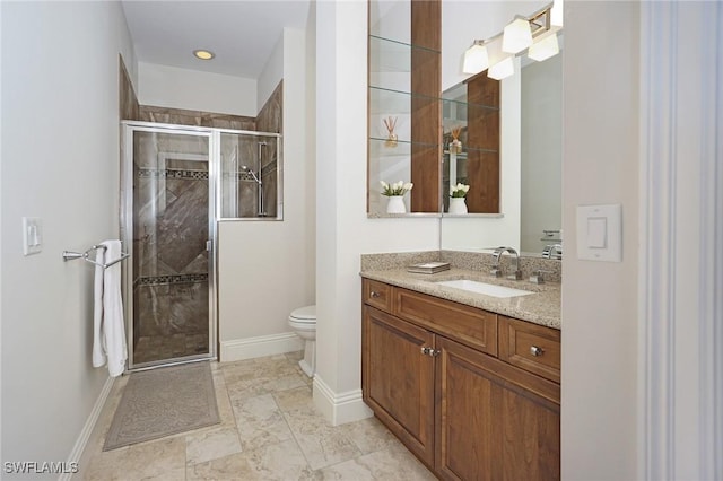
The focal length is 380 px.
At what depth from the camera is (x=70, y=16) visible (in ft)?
5.34

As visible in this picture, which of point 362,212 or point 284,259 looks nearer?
point 362,212

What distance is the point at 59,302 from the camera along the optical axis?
1.47 meters

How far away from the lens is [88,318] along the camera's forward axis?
1.88m

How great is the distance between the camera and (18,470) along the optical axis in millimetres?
1103

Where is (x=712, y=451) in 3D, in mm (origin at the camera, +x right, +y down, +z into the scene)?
(572, 344, 619)

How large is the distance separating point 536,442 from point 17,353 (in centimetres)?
156

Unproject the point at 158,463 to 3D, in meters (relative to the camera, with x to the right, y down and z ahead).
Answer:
(-0.96, 1.06, 1.79)

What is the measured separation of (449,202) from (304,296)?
164cm

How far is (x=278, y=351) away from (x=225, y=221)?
120cm

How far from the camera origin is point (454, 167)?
94.7 inches

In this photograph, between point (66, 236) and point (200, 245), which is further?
point (200, 245)

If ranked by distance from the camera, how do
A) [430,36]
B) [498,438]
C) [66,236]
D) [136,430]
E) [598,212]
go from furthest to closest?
[430,36] → [136,430] → [66,236] → [498,438] → [598,212]

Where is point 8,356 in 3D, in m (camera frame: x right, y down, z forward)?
(-0.99, 0.32, 1.06)

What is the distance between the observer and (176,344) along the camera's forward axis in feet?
10.5

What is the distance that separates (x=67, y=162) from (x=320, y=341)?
1565mm

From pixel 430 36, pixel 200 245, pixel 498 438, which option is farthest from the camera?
pixel 200 245

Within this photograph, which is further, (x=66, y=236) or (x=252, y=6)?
(x=252, y=6)

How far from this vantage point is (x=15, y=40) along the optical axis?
3.71 ft

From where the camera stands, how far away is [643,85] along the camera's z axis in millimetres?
656

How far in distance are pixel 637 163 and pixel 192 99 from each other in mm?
4396

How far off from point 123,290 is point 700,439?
3.29 m

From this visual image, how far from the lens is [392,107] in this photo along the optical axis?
8.08ft
